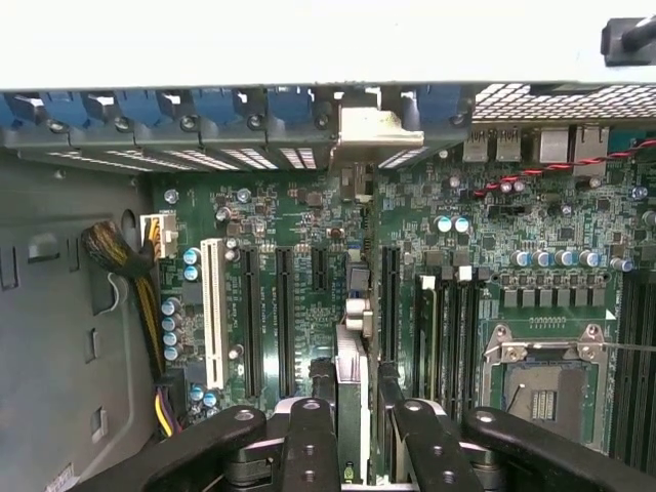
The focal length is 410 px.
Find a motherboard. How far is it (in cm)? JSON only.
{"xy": [467, 272], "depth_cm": 21.7}
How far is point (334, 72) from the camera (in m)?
0.080
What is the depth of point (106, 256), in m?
0.165
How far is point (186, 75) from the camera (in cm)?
8.0
